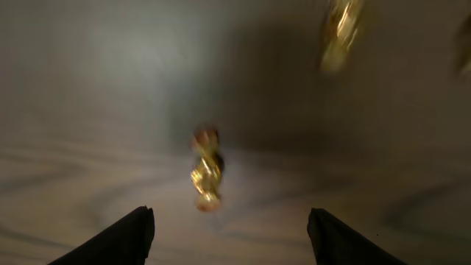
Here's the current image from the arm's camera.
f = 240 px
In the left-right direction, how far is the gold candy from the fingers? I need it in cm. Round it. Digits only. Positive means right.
-2

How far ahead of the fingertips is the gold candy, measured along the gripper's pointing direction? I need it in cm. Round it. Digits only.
6

